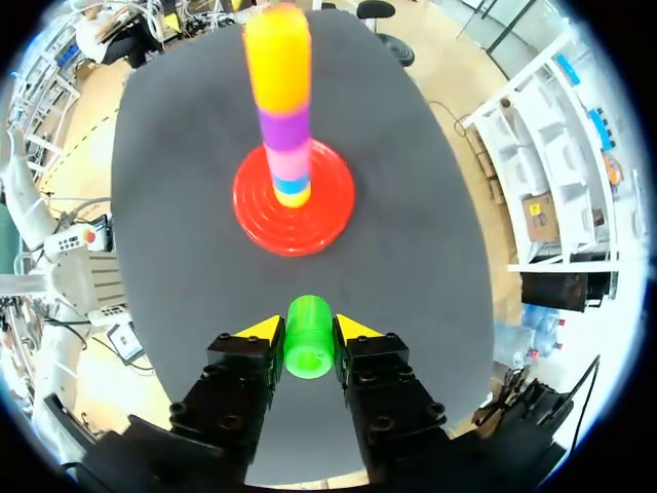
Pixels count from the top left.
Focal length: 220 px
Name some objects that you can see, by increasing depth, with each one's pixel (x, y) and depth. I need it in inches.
1. stacked colorful cups: [291, 102], 4.3 in
2. red plate: [308, 229], 11.2 in
3. cardboard box: [497, 192], 42.5 in

